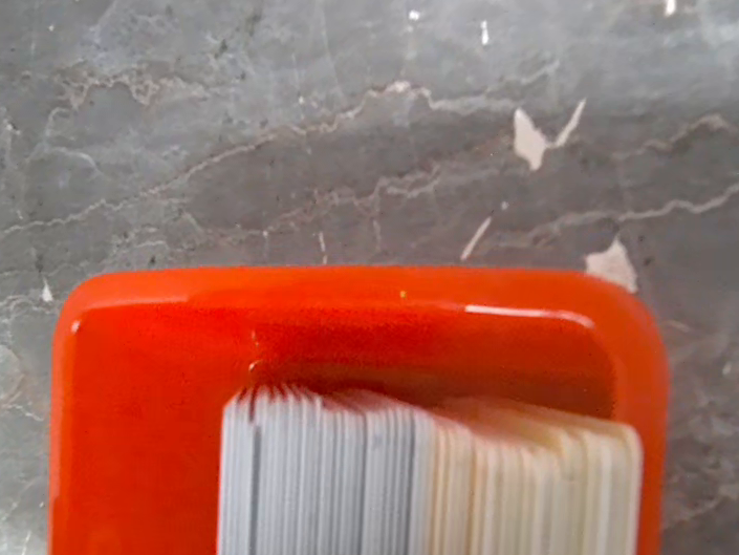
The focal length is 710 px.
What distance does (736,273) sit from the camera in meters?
0.106

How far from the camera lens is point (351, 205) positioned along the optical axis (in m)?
0.140

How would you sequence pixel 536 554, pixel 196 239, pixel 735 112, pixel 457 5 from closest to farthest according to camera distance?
pixel 536 554 → pixel 735 112 → pixel 457 5 → pixel 196 239

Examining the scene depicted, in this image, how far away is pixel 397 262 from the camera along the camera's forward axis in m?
0.133

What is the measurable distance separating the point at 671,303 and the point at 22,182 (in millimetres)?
163

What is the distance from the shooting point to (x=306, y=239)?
5.69 inches

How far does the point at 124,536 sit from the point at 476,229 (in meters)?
0.079

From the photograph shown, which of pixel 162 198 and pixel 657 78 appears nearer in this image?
pixel 657 78

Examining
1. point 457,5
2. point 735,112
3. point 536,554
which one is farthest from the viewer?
point 457,5

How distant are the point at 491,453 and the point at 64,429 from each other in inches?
2.91

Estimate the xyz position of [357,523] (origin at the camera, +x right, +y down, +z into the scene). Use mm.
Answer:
(-2, 28, 81)

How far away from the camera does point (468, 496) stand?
75mm

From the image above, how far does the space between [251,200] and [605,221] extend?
7.3 cm

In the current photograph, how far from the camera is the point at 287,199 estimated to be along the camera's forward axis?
0.485ft

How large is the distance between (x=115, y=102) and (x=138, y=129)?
1.1cm

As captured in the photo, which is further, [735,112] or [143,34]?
[143,34]

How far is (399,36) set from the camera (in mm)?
139

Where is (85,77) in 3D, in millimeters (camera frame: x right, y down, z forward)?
(-70, -44, 183)

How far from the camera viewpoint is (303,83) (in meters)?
0.149

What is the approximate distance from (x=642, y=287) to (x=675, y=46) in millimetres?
34

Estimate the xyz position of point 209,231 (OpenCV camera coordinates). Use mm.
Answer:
(-35, -8, 158)

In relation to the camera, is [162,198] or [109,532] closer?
[109,532]

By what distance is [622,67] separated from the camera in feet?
0.388
